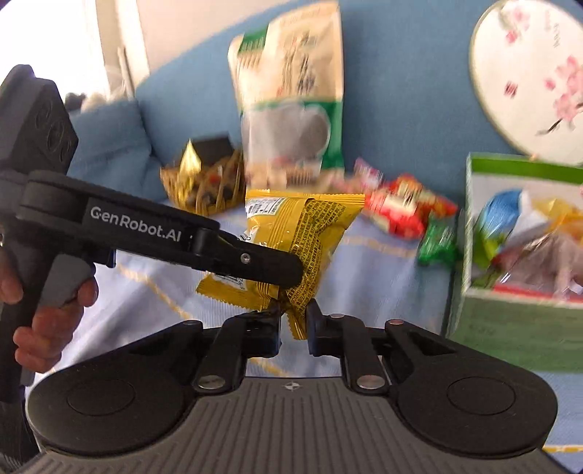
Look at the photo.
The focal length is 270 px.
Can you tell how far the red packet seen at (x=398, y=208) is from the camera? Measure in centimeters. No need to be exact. Approximately 24 cm.
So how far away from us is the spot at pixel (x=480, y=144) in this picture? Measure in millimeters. Depth: 247 mm.
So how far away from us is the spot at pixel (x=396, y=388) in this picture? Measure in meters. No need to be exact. About 0.05 m from the camera.
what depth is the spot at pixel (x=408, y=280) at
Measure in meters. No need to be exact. I'd say 0.21 m.
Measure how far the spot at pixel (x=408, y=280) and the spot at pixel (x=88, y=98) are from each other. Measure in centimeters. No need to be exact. Roughly 86 cm.
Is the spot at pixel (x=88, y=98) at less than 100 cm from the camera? yes
